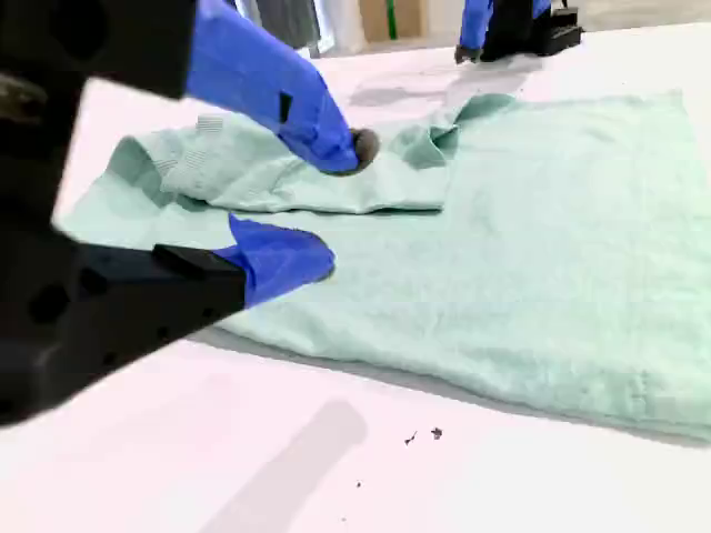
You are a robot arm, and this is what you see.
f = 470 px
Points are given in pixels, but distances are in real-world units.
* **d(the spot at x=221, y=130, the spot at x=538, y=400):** 18.8 cm.
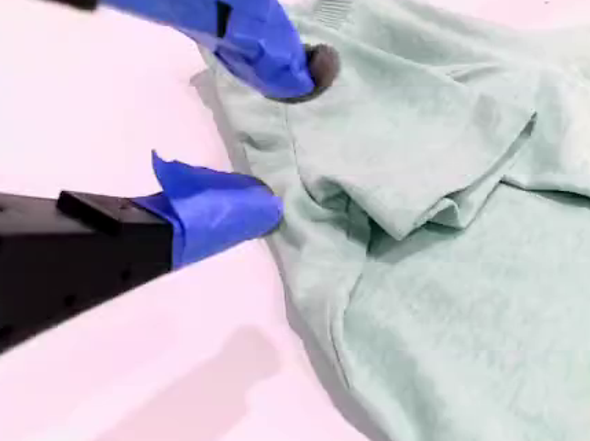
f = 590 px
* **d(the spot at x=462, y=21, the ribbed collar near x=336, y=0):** 4.6 cm.
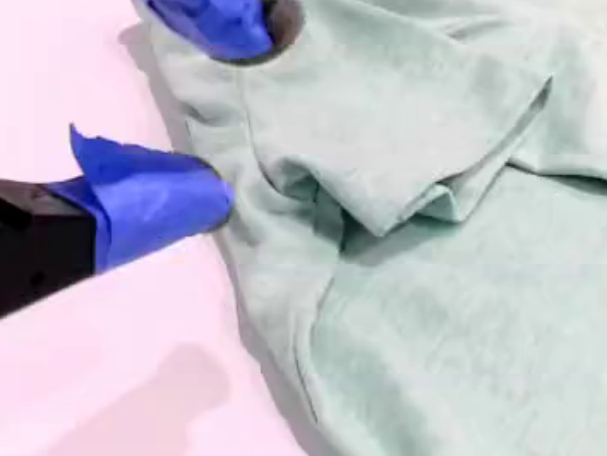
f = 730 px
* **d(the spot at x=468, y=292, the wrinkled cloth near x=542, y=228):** 2.5 cm.
